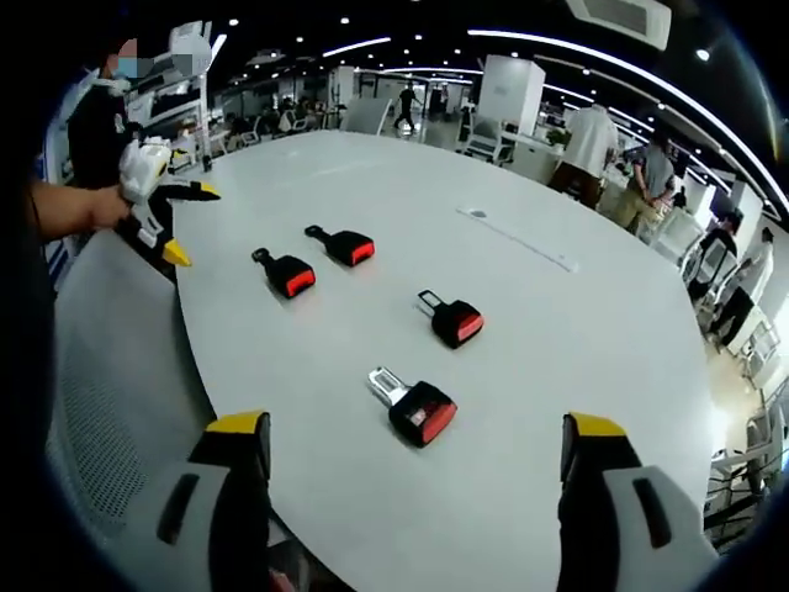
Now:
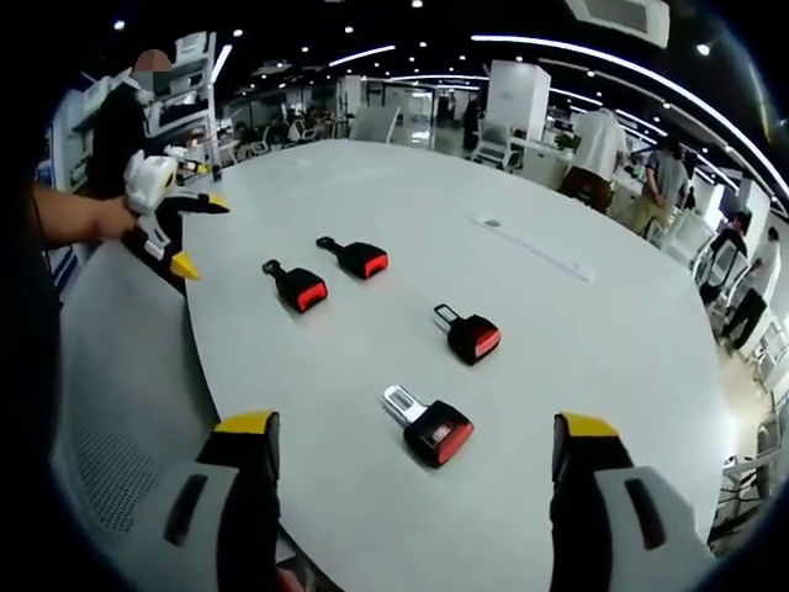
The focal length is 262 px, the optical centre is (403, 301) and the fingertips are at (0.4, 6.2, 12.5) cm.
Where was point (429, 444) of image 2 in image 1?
[414, 423]
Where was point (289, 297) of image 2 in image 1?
[278, 284]
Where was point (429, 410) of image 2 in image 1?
[413, 390]
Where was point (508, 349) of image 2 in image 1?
[491, 334]
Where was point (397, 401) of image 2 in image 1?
[382, 383]
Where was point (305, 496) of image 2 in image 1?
[296, 479]
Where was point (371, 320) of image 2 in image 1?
[357, 305]
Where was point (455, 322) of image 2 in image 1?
[439, 307]
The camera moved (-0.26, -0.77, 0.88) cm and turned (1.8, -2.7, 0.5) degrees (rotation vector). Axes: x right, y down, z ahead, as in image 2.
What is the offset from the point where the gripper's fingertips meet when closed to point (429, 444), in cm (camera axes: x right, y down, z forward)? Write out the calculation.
Same point in image 1: (414, 423)
Lens distortion: too large to triangulate
Estimated depth ≈ 19.0 cm
Right of the camera ≈ 2.1 cm
Down from the camera ≈ 11.6 cm
Offset = (right, down, depth) - fingertips = (2.1, 11.6, 19.0) - (0.4, 6.2, 12.5) = (1.7, 5.4, 6.5) cm
Would the fingertips close on that exact spot? no
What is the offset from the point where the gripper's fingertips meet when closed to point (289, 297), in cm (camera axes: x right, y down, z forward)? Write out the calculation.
Same point in image 1: (278, 284)
Lens distortion: small
With the camera's turn undone = (278, 284) rotated by (-1.8, 2.7, -0.5) degrees = (293, 294)
Disparity in x = 293 - 289 = 4 px, too small to triangulate
Estimated depth ≈ 32.4 cm
Right of the camera ≈ -15.2 cm
Down from the camera ≈ -0.5 cm
Offset = (right, down, depth) - fingertips = (-15.2, -0.5, 32.4) - (0.4, 6.2, 12.5) = (-15.6, -6.7, 19.9) cm
Would the fingertips close on that exact spot? no
